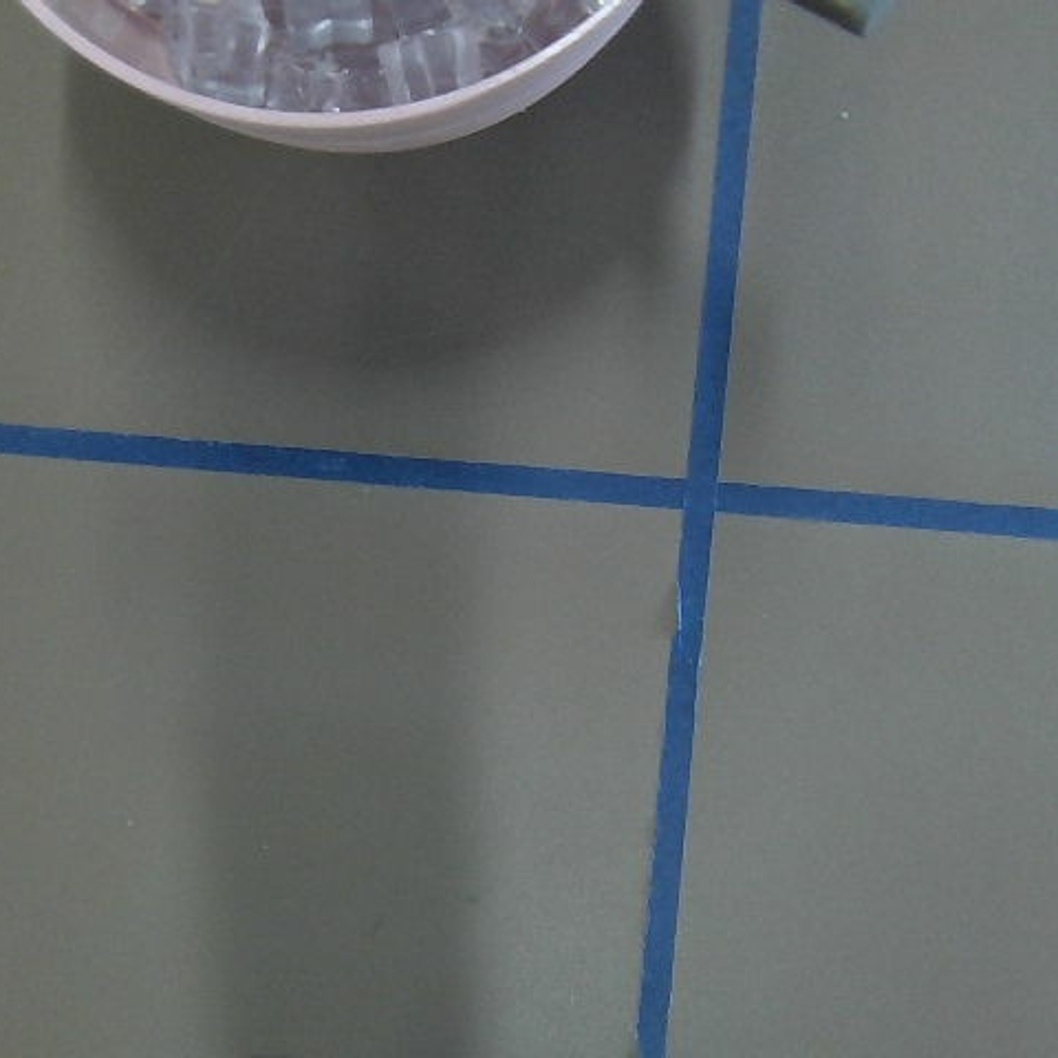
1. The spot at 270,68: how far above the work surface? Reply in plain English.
Its height is 0.050m.
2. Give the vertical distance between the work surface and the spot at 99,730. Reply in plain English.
Its height is 0.000m.
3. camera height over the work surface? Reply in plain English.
It's 0.334m up.
